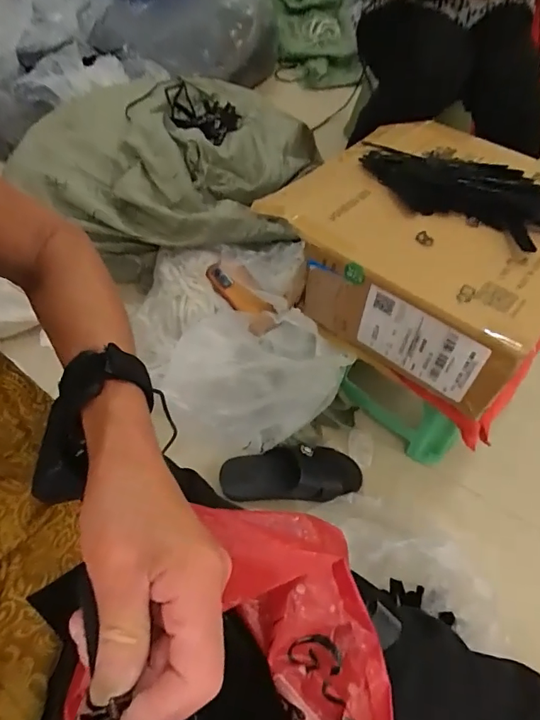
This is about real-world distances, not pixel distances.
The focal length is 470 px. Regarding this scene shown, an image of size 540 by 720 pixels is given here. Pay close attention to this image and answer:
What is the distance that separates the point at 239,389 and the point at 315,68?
1.361m

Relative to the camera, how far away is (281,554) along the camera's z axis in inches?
12.90

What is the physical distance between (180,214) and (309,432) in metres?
0.464

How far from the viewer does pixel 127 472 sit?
0.718 ft

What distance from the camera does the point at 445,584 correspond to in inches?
24.63

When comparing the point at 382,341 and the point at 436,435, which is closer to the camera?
the point at 382,341

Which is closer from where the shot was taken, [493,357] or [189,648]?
[189,648]

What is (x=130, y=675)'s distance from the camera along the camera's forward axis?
0.592ft

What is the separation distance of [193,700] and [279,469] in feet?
1.854

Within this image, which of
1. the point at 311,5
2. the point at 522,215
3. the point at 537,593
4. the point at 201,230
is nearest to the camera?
the point at 522,215

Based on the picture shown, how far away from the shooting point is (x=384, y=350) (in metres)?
0.609

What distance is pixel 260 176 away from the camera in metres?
1.022

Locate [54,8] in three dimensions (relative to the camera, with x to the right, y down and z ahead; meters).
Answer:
(-0.644, -1.051, 1.400)

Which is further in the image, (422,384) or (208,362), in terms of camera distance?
(208,362)

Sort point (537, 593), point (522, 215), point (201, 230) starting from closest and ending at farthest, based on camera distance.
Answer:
point (522, 215)
point (537, 593)
point (201, 230)

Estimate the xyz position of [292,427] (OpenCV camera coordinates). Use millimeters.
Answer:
(34, 103, 716)

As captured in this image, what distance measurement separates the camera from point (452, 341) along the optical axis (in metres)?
0.523

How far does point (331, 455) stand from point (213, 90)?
2.985 ft

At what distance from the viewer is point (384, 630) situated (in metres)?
0.337

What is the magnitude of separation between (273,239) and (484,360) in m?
0.532

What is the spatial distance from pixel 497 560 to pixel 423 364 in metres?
0.375

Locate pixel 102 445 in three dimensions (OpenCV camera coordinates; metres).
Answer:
(-0.081, 0.041, 0.227)

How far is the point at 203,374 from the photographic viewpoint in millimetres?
684
